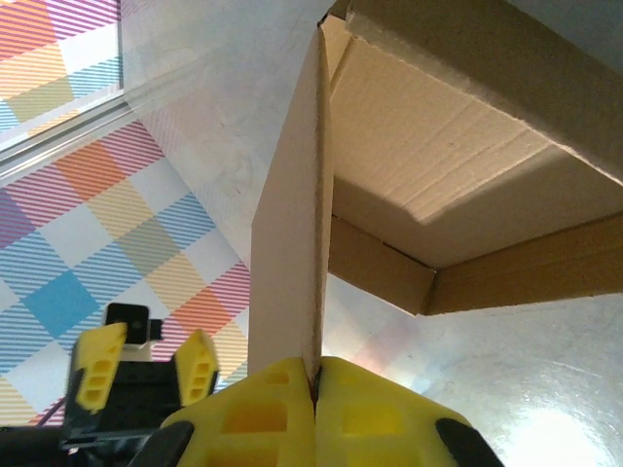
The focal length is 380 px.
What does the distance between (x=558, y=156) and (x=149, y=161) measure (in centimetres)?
73.5

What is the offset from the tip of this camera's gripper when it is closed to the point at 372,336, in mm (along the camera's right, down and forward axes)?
(81, 93, 392)

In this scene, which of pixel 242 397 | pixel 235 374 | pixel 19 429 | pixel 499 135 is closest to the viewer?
pixel 242 397

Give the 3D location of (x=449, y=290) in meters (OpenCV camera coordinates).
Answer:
(0.100, 0.039, 0.269)

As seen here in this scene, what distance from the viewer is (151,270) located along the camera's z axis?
73.5cm

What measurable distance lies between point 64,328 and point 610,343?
0.758 metres

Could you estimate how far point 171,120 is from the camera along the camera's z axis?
0.565m

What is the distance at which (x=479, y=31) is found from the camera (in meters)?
0.117

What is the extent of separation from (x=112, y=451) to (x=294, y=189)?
1.075 ft

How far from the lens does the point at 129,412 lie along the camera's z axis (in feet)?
1.032

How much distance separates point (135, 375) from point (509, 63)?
359 mm

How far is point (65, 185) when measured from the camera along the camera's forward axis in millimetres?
687

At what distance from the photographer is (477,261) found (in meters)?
0.249

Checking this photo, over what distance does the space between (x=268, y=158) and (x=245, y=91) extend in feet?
0.241

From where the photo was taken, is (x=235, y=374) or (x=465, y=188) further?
(x=235, y=374)

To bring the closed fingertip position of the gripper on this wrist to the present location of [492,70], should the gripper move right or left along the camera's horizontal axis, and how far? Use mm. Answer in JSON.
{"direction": "right", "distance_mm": 52}

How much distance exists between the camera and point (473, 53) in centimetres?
11.0

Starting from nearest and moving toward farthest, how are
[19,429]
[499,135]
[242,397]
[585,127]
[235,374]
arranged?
[242,397]
[585,127]
[499,135]
[19,429]
[235,374]

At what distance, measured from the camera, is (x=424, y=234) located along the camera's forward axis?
10.18 inches

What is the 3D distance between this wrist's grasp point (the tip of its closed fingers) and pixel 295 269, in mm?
28

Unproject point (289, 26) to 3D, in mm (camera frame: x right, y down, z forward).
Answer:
(-12, -144, 263)

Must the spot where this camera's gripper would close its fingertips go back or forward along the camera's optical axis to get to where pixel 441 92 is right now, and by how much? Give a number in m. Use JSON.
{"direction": "forward", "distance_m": 0.064}

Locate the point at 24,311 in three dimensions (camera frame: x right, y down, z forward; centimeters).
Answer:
(-48.0, 13.1, 64.5)

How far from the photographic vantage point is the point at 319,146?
93 mm

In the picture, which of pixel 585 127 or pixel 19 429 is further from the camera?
pixel 19 429

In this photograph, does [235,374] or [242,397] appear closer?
[242,397]

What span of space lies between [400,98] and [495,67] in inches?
2.35
